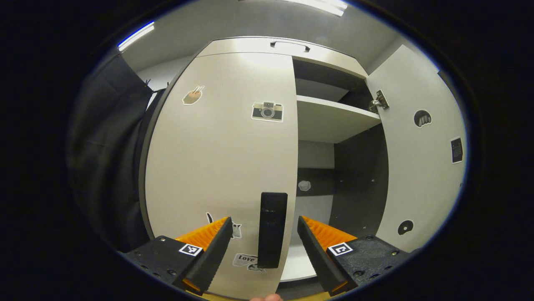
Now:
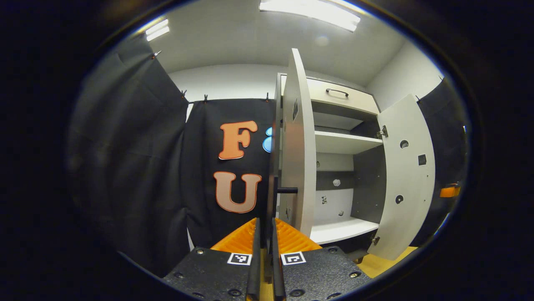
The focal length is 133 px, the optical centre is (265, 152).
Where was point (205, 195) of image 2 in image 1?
hidden
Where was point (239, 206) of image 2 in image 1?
hidden
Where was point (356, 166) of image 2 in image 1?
[339, 162]
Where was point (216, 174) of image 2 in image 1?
hidden
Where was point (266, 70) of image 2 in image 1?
hidden
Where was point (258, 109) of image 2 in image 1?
hidden
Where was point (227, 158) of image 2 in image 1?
hidden
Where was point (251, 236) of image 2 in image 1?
on the gripper
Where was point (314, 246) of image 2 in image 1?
on the gripper
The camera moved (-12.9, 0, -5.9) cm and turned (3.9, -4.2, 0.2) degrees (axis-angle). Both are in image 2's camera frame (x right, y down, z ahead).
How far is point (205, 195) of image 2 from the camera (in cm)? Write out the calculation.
Match in image 1: hidden, so can't triangulate
Estimated depth ~ 82.1 cm
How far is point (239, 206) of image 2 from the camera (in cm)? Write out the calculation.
Match in image 1: hidden, so can't triangulate
Estimated depth ~ 80.1 cm
